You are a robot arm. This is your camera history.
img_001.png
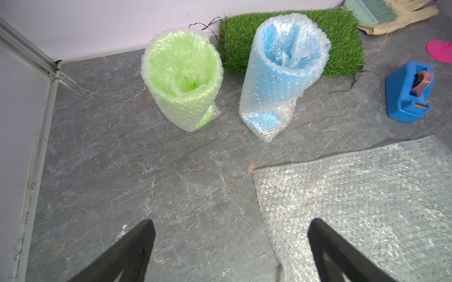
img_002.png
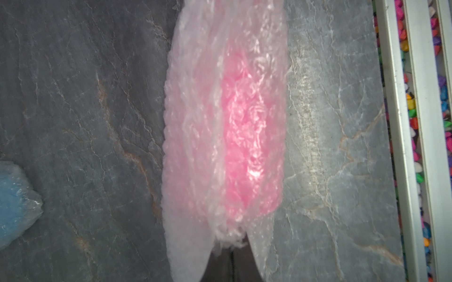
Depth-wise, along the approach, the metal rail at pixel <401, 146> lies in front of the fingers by 75 millimeters.
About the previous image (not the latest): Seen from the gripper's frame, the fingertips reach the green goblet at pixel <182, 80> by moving 63 millimeters left, 57 millimeters up and 166 millimeters forward.
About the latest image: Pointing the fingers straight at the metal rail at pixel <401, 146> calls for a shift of 172 millimeters right and 11 millimeters up.
